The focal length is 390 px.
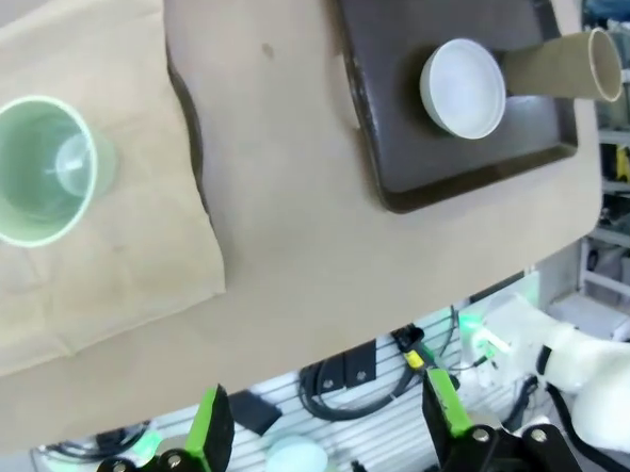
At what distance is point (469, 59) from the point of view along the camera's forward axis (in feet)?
1.387

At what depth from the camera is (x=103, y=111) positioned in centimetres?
30.0

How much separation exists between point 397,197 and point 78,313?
38.1cm

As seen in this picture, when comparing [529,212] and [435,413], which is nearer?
[435,413]

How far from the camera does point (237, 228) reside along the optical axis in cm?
40.2

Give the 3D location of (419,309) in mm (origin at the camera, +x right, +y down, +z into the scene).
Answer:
(154, 107, 548)

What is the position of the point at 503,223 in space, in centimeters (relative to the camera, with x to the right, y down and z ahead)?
(31.2, -2.3, 58.9)

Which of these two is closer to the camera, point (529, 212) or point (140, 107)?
point (140, 107)

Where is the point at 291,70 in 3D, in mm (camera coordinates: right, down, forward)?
(-24, -177, 390)

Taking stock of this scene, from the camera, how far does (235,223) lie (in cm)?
40.0

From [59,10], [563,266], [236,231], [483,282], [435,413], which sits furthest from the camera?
[563,266]

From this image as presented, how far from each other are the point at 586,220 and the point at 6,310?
3.044 feet

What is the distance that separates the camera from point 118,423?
381mm

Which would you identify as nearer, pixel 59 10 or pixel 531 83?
pixel 59 10

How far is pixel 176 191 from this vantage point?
35.2 cm

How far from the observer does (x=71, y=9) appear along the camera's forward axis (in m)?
0.259

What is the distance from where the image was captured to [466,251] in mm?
569

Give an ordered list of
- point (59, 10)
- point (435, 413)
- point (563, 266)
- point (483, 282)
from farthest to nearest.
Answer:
1. point (563, 266)
2. point (483, 282)
3. point (59, 10)
4. point (435, 413)

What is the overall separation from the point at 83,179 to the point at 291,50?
249 mm

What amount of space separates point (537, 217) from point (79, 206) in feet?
2.213

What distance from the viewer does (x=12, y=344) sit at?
30.2cm

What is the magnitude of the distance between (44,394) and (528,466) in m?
0.457

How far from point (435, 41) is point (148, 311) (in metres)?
0.465
